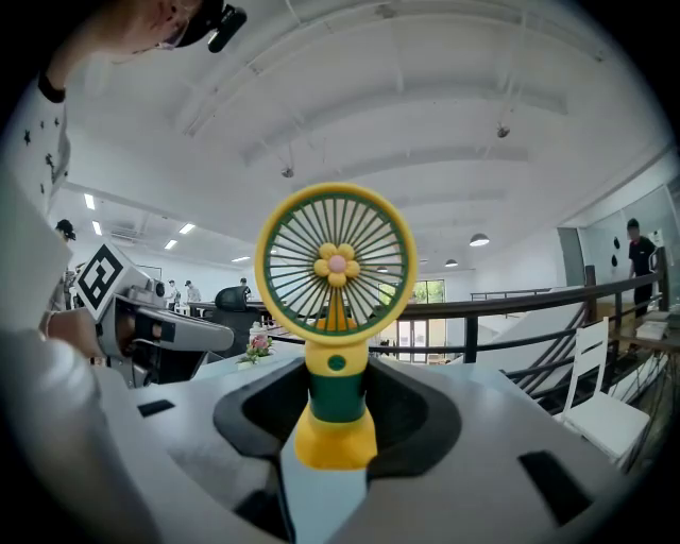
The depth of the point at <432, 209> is 4.1 m.
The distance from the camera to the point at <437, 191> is 3.5 m.
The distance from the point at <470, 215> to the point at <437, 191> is 1.6 m.
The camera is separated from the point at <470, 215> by 4.0 m.
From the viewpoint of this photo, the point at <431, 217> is 4.4 m away.
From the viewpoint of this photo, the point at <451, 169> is 2.7 m away.
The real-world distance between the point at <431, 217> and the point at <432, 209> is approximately 0.4 m.
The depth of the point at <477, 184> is 2.9 m.
